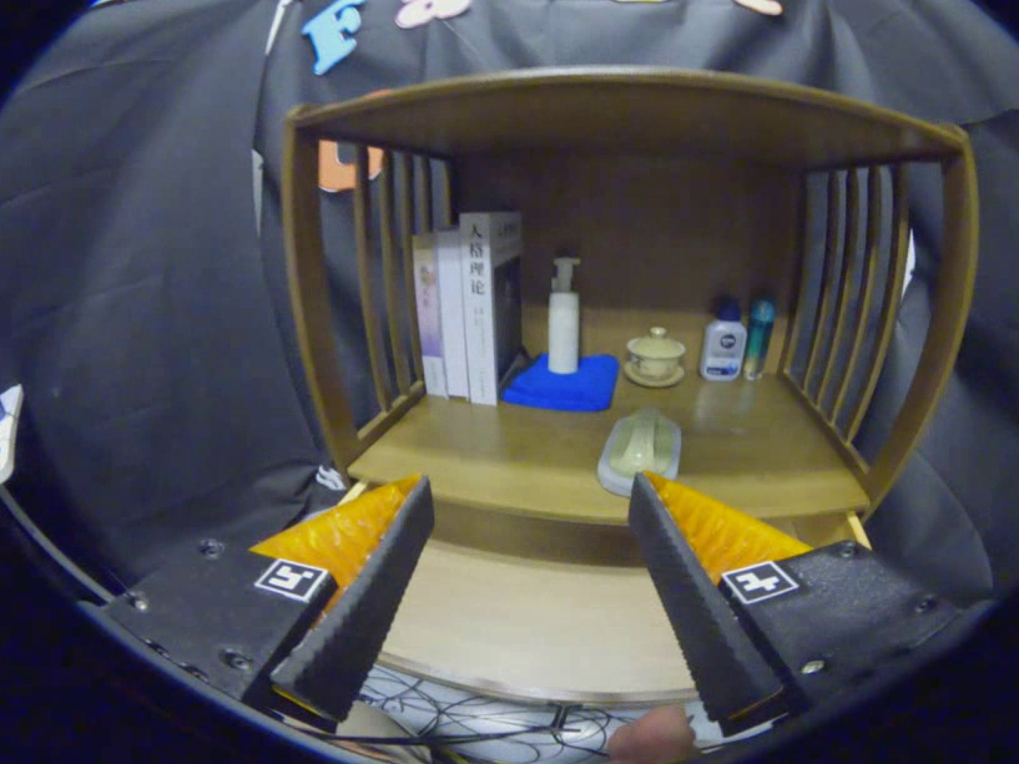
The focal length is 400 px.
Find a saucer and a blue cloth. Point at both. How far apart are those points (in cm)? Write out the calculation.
Saucer: pixel (671, 378), depth ≈ 54.7 cm
Blue cloth: pixel (549, 390), depth ≈ 51.3 cm
Gap in the image plane ≈ 17.5 cm
Depth gap = 54.7 − 51.3 = 3.4 cm
Straight-line distance = √(gap in the image plane² + depth gap²) = √(17.5² + 3.4²) = 17.8 cm
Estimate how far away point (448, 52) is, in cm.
76.3
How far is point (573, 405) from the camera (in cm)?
48.8
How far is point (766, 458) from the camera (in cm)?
35.9
